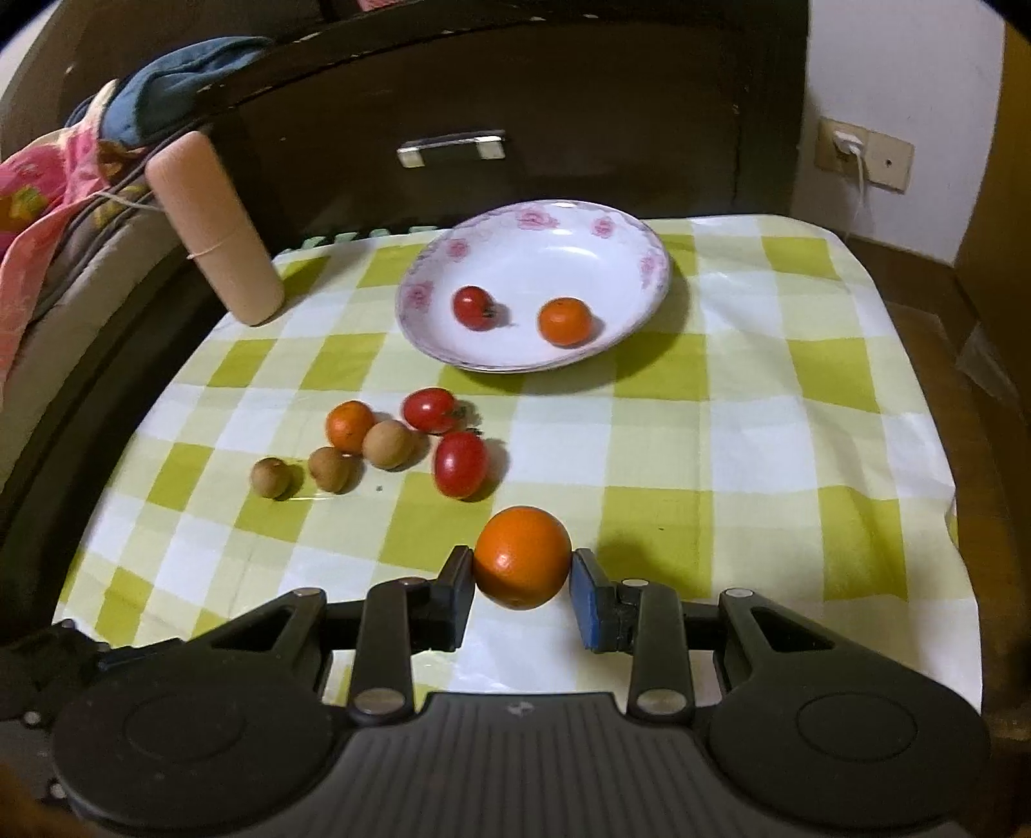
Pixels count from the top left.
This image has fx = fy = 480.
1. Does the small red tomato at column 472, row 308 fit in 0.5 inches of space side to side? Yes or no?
no
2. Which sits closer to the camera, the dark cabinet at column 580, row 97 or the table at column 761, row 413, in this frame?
table
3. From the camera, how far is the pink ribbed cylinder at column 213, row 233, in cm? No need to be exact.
30
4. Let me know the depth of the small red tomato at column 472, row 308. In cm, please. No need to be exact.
30
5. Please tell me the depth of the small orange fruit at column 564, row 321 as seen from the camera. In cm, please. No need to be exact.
28
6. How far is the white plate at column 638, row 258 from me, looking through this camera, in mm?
309
